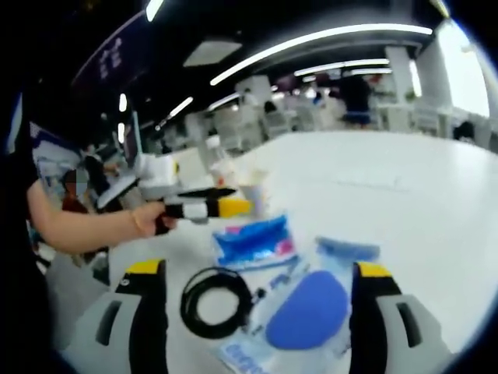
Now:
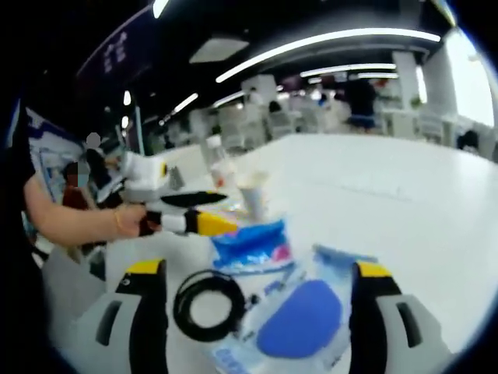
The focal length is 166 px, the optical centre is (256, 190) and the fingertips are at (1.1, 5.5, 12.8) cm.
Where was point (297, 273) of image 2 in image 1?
[301, 265]
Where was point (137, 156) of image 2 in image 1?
[149, 156]
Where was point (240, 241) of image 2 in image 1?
[244, 238]
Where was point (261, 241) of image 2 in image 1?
[263, 237]
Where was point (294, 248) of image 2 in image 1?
[297, 241]
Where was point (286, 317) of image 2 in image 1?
[293, 309]
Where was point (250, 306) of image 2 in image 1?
[257, 300]
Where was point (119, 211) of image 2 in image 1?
[135, 210]
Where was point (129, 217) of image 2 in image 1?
[146, 215]
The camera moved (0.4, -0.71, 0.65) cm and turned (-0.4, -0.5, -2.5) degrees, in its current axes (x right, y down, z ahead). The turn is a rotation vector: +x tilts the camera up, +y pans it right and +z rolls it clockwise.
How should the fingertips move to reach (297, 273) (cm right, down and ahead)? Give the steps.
Match in image 1: (301, 265)
Lens distortion: too large to triangulate
Depth: about 19.7 cm
Right of the camera: about 5.5 cm
Down from the camera: about 11.1 cm
From the fingertips = (right, down, depth) - fingertips = (5.5, 11.1, 19.7) - (1.1, 5.5, 12.8) = (4.4, 5.6, 6.9) cm
Between the fingers? no
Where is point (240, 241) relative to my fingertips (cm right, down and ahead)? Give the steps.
Match in image 1: (244, 238)
Lens distortion: small
With the camera's turn undone = (244, 238) rotated by (0.4, 0.5, 2.5) degrees = (243, 236)
Disparity in y = 236 - 241 = -5 px, too small to triangulate
Depth: about 25.1 cm
Right of the camera: about -2.4 cm
Down from the camera: about 8.1 cm
From the fingertips = (right, down, depth) - fingertips = (-2.4, 8.1, 25.1) - (1.1, 5.5, 12.8) = (-3.5, 2.6, 12.3) cm
Between the fingers? no
